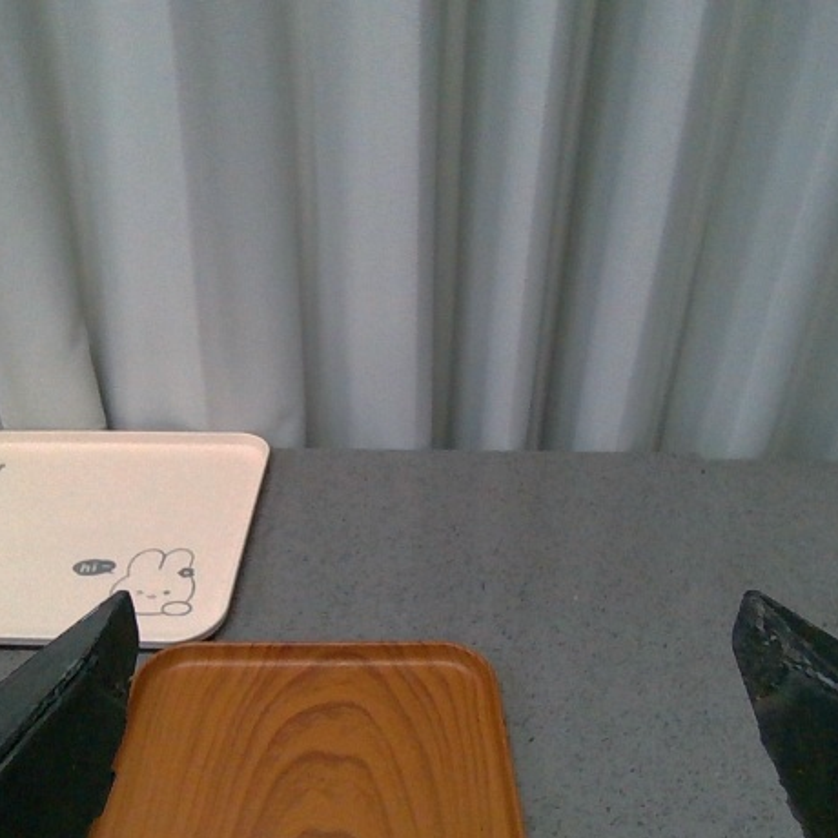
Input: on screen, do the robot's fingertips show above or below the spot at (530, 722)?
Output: above
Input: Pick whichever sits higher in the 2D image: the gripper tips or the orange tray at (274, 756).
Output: the gripper tips
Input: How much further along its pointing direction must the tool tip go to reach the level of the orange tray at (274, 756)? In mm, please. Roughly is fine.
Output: 184
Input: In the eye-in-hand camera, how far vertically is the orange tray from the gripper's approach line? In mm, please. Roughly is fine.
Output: down: 280
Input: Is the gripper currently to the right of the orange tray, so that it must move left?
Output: yes
